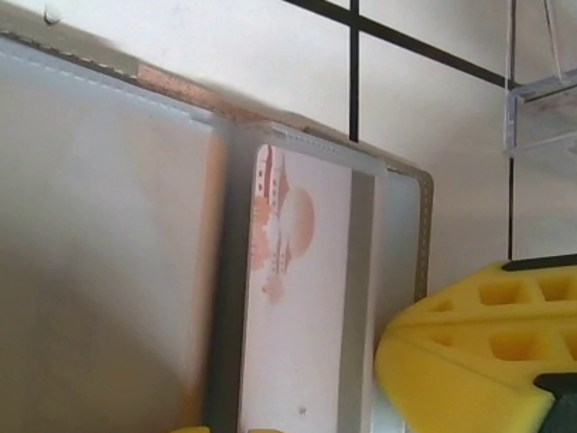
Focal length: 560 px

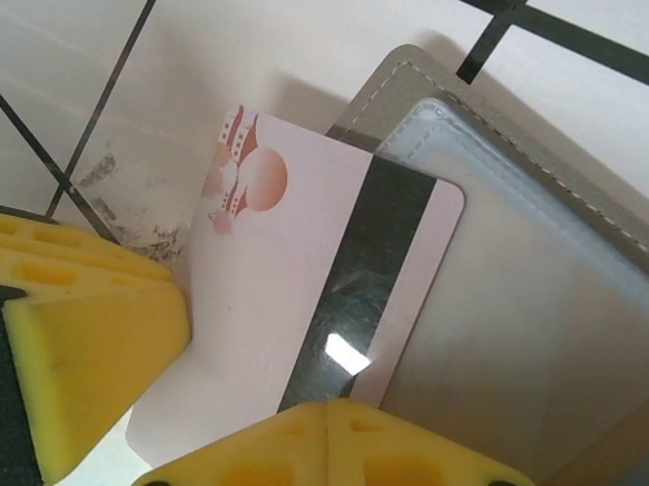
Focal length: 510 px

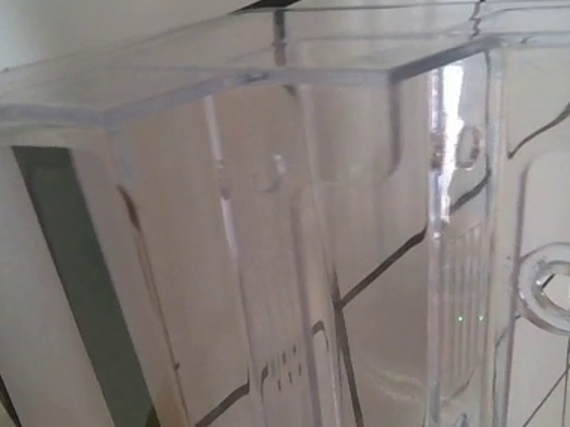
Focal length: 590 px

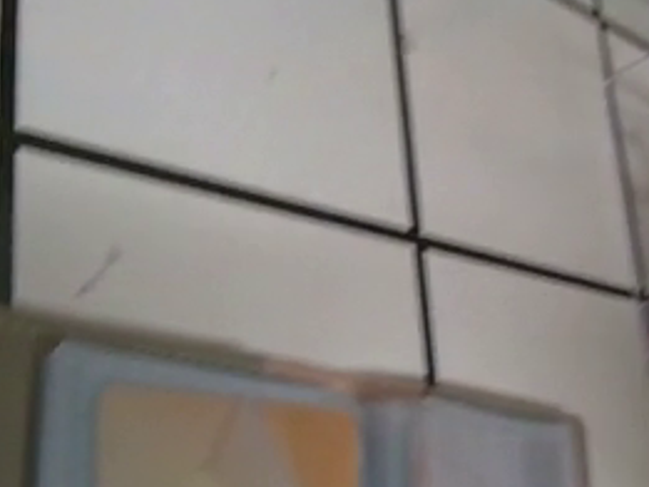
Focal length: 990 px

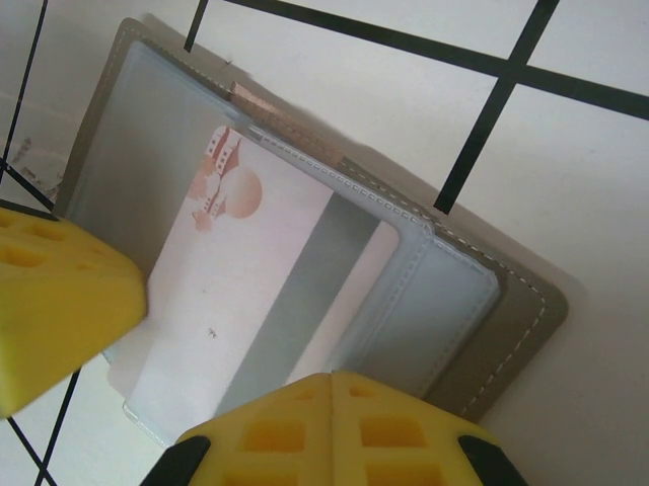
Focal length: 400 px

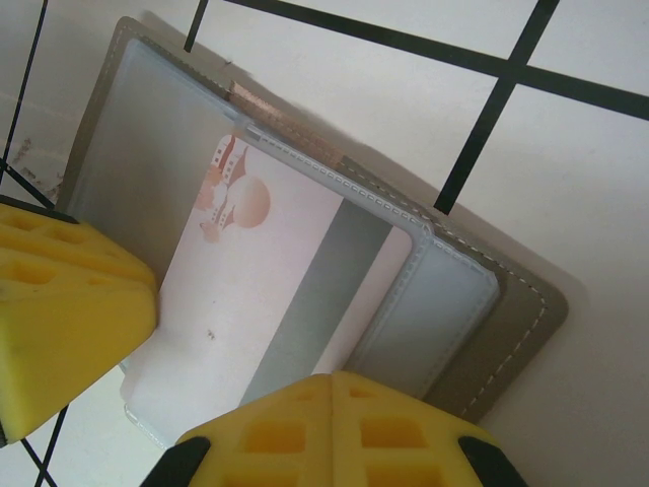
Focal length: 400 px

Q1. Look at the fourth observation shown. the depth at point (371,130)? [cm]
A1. 24.0 cm

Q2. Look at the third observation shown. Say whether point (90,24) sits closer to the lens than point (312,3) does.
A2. Yes

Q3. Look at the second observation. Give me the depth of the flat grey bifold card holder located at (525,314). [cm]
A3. 8.5 cm

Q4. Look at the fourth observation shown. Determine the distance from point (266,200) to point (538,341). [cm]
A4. 8.8 cm

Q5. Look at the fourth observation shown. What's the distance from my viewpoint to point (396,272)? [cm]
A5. 22.9 cm

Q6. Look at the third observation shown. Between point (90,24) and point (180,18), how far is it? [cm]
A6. 2.2 cm

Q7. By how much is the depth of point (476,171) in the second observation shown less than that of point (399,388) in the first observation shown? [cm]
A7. 4.3 cm

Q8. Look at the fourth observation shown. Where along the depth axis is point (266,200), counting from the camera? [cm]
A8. 21.1 cm

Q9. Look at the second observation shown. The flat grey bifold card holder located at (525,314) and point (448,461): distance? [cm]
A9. 2.9 cm

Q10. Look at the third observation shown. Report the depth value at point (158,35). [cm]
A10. 12.9 cm

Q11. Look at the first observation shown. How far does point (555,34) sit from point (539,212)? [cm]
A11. 7.3 cm

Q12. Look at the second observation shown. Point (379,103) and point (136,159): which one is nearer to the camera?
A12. Point (379,103)

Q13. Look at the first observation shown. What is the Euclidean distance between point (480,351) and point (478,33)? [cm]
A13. 11.8 cm

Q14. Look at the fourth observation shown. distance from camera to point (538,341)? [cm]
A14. 25.4 cm

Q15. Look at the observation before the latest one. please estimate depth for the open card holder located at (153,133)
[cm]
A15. 12.5 cm

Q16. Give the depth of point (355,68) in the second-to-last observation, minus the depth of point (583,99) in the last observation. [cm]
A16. 2.4 cm

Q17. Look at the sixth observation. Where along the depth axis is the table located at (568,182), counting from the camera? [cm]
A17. 7.8 cm

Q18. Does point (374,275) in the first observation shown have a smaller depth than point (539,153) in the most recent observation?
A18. No

